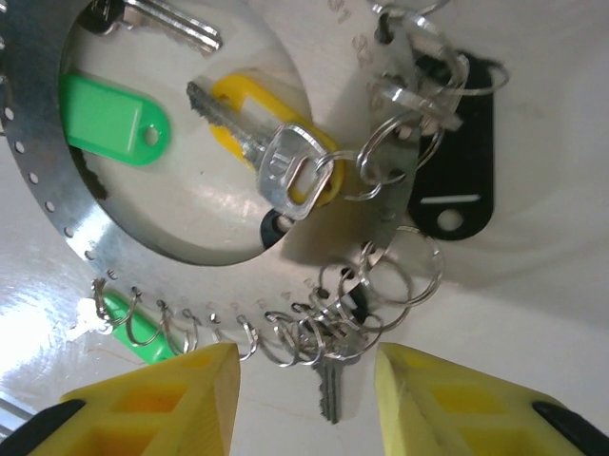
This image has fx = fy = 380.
At which pixel can you see the yellow tag, and how far away, in centimeters?
Answer: x=250, y=92, 10.4 cm
Where in the image do you see a silver key, and how far from the camera (in centimeters)?
Answer: x=284, y=170, 10.2 cm
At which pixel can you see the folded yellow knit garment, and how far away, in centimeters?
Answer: Not in this picture
Work out how far the point at x=306, y=346 is from the camera's viewpoint. Report lengths in centimeters. Leave out the unit.
Answer: 13.3
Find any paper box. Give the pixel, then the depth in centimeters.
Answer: Not in the image
The point at x=110, y=95 or the point at x=73, y=350, which one's closer?
Answer: point at x=110, y=95
